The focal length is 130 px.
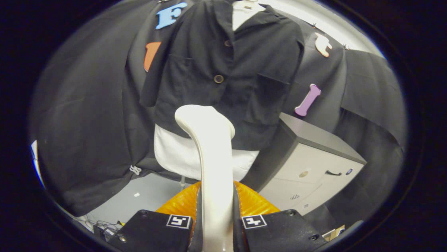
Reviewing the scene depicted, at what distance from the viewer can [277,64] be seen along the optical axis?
0.910 feet

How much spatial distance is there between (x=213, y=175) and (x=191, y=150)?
23.4 centimetres

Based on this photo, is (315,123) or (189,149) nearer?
(189,149)

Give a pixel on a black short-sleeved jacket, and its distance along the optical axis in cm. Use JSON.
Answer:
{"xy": [224, 74], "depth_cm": 28.5}

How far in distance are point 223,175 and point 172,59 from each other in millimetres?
321

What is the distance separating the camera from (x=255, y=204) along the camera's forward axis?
84 millimetres

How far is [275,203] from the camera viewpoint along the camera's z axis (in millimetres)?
341

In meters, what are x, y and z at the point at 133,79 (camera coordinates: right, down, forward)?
(-0.634, -0.390, 0.677)

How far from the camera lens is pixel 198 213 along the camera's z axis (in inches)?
2.80

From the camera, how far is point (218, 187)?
101 millimetres

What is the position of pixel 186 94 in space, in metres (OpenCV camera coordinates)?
(-0.087, -0.087, 0.294)

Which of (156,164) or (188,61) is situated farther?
(156,164)

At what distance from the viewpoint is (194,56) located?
0.882 ft

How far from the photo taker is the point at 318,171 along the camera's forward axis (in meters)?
0.28

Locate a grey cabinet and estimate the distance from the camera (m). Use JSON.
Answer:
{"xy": [310, 165], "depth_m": 0.275}

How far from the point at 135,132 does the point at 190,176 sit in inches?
30.76

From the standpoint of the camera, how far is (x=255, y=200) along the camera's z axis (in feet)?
0.30

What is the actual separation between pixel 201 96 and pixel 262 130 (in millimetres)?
181

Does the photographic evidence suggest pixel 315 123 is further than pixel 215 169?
Yes

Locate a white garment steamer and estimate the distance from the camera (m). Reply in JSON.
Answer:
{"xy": [210, 153], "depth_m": 0.118}

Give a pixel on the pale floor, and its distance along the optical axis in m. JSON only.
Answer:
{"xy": [148, 193], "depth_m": 0.799}
